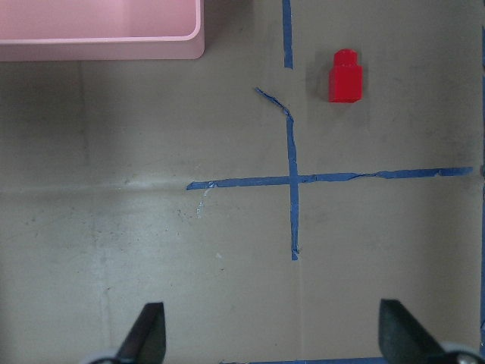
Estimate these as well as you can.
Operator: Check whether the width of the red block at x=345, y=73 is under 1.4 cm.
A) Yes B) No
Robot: B) No
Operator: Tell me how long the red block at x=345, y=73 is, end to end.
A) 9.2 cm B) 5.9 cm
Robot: B) 5.9 cm
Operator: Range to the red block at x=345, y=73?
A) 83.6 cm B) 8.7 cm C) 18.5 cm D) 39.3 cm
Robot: D) 39.3 cm
